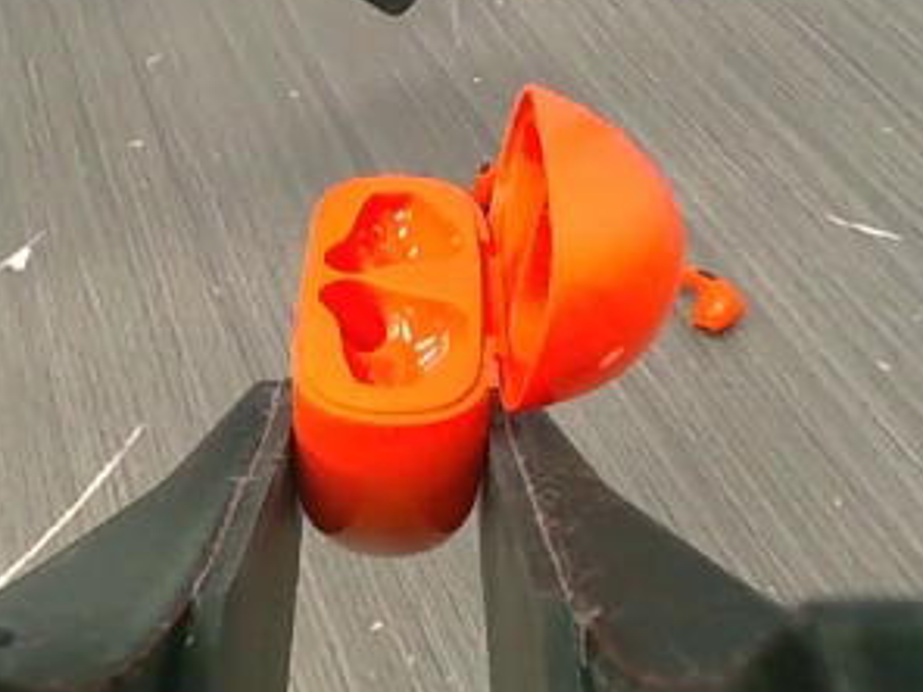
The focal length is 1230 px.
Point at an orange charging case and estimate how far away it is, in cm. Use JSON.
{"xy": [447, 307], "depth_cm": 12.9}
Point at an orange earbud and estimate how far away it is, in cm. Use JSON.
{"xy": [718, 307], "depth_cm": 37.7}
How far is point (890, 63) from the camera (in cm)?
47.5
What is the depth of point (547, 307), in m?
0.114
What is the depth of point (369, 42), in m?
0.513
